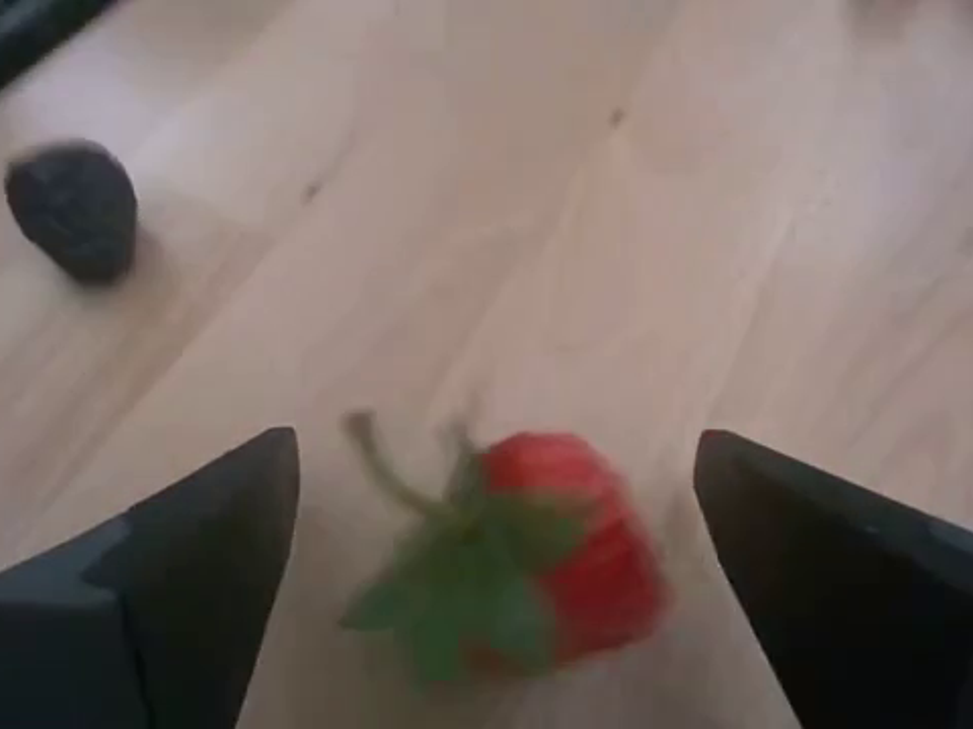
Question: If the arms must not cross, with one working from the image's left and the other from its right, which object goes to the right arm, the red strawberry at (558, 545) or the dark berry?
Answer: The red strawberry.

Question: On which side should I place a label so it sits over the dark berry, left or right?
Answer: Left.

